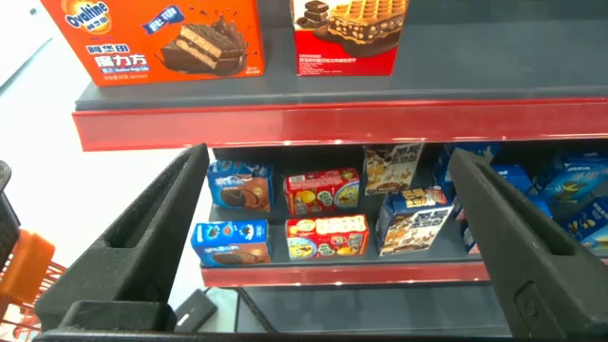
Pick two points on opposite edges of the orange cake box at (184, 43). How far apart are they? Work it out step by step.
Physical size: about 17.2 cm
Edge pixels: (69, 43), (261, 43)
Size in the image = 261 - 69 = 192 px
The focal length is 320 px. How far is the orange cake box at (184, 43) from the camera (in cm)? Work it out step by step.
Depth = focal length * physical size / size in the image = 320 * 17.2 / 192 = 28.7 cm
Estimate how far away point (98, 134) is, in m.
0.306
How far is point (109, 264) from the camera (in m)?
0.075
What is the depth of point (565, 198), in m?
0.605
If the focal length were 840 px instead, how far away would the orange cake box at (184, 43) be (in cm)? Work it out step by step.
Depth = focal length * physical size / size in the image = 840 * 17.2 / 192 = 75.2 cm
